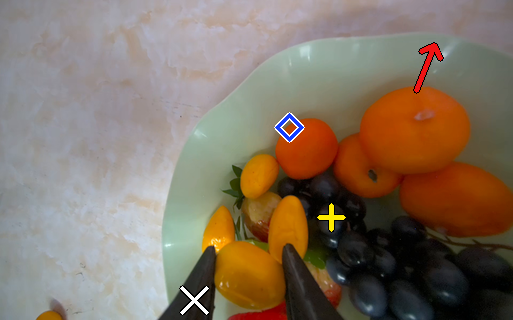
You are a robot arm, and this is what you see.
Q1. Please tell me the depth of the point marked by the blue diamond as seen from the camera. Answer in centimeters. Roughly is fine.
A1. 12 centimeters

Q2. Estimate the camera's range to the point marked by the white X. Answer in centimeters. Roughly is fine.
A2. 6 centimeters

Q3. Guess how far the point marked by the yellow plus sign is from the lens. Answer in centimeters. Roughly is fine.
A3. 11 centimeters

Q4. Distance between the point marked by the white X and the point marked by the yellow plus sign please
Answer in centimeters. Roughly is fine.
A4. 8 centimeters

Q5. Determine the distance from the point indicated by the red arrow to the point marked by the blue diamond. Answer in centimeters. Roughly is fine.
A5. 8 centimeters

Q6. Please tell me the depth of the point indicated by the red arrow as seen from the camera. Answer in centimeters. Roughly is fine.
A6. 8 centimeters

